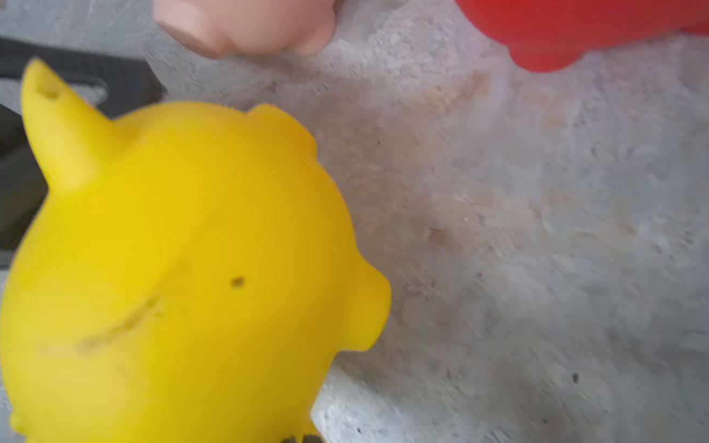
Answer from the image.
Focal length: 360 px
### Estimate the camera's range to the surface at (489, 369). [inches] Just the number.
5.9

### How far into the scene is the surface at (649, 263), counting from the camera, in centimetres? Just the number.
14.5

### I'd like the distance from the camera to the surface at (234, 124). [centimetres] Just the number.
9.4

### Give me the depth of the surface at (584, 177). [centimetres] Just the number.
15.7

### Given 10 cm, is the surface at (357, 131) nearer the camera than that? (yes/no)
no

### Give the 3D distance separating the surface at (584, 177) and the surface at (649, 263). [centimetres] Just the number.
3.5

